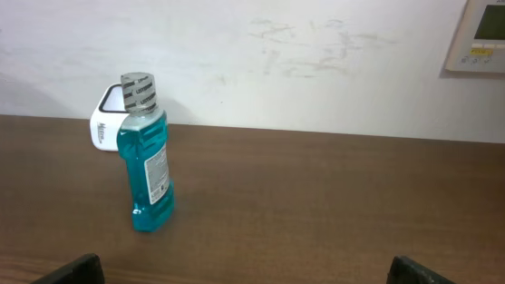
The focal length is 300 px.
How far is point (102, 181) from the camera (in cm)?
43.9
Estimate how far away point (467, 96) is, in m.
0.57
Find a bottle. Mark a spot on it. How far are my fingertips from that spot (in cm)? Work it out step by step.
Where the fingertips would meet: at (243, 270), depth ≈ 9.5 cm
Bottle: at (142, 134), depth ≈ 28.7 cm
Forward = object depth - fingertip depth = 28.7 - 9.5 = 19.2 cm
Right of the fingertips ≈ -9.8 cm
Down from the fingertips ≈ -6.2 cm
Total distance = sqrt(forward^2 + right^2 + down^2) = sqrt(19.2^2 + (-9.8)^2 + (-6.2)^2) = 22.4 cm
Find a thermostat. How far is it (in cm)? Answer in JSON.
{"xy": [495, 40], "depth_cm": 51.2}
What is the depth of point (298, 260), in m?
0.32
